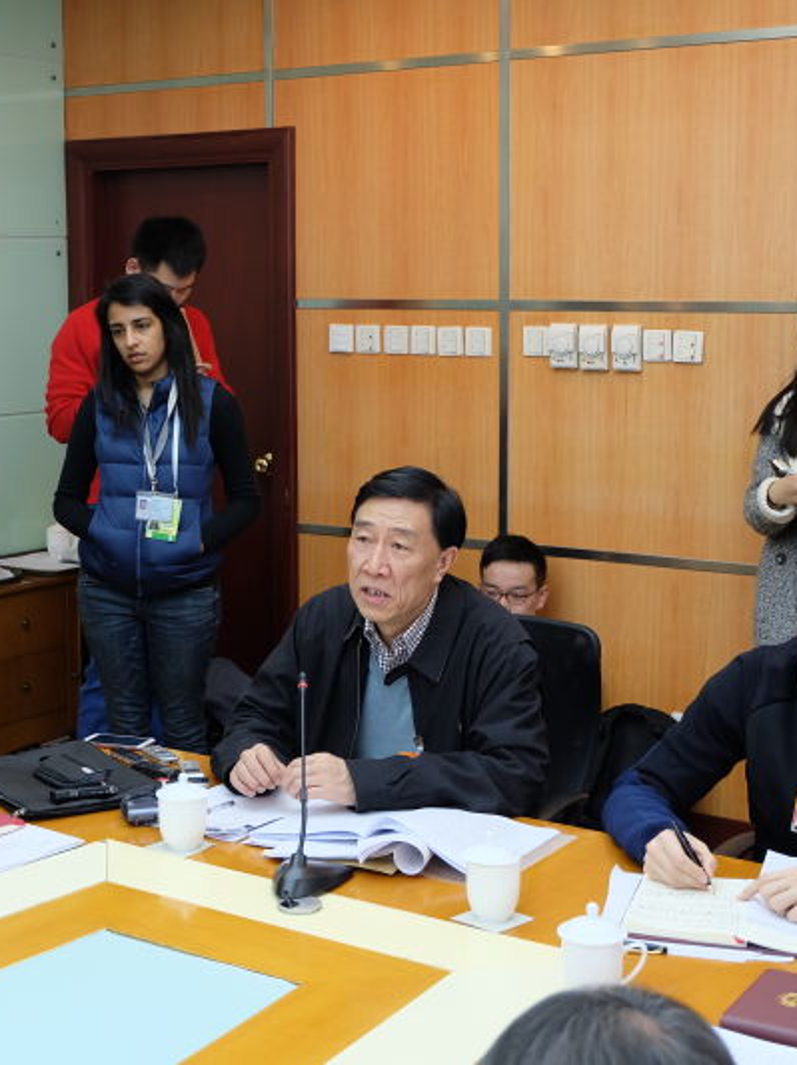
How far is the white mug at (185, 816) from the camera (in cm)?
282.9
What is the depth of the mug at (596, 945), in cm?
230.6
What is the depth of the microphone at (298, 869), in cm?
274.0
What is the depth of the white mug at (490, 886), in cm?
262.5
